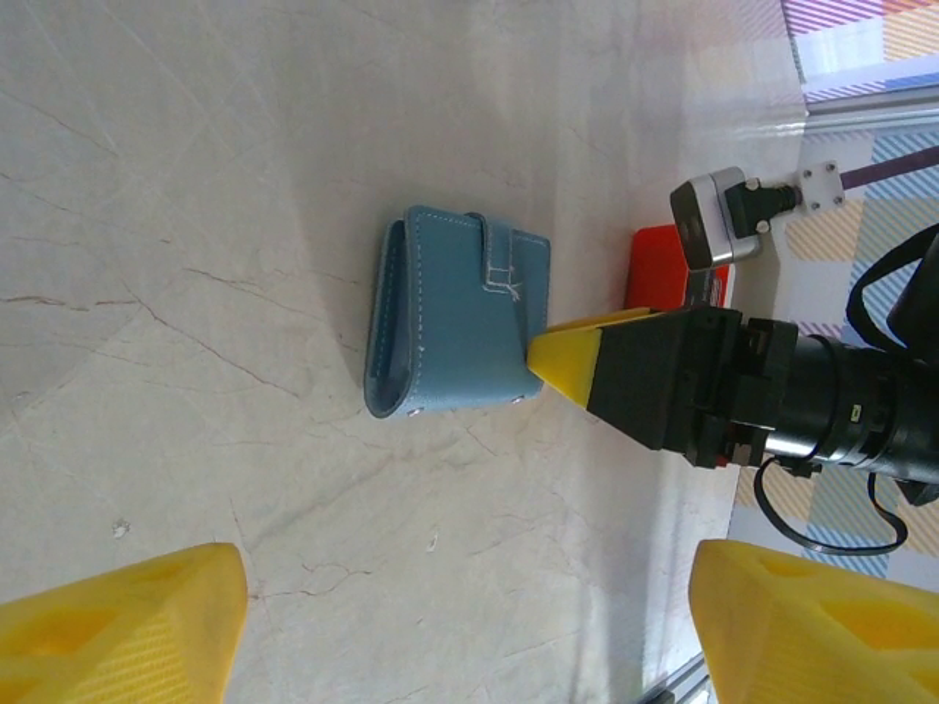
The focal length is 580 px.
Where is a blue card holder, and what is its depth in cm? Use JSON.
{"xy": [461, 292], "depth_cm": 22.1}
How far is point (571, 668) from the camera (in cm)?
39.6
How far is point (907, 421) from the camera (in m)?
0.229
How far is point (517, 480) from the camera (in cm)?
30.8
